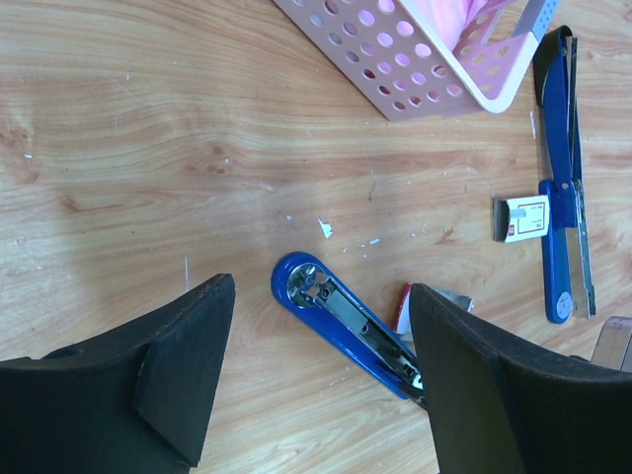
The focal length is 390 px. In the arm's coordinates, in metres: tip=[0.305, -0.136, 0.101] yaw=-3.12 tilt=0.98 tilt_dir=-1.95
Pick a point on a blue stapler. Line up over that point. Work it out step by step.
Blue stapler: pixel (569, 290)
Going straight down, the gripper lands at: (242, 269)
Offset right in the picture ≈ 0.355 m
Offset up in the picture ≈ -0.028 m
Picture right, in the arm's axes = (cos(yaw), sin(yaw)) = (cos(-3.12), sin(-3.12)) = (-1.000, -0.022)
Picture up, in the arm's axes = (-sin(yaw), cos(yaw)) = (0.022, -1.000)
Move = offset right × picture right + offset up × picture up = 0.355 × (-1.000, -0.022) + (-0.028) × (0.022, -1.000) = (-0.356, 0.020) m
Target = tip + move = (0.305, -0.136) + (-0.356, 0.020) = (-0.051, -0.116) m
Length of the move = √((-0.356)² + 0.020²) = 0.357 m
Lined up already (within 0.02 m)? 0.357 ≥ 0.02, so no
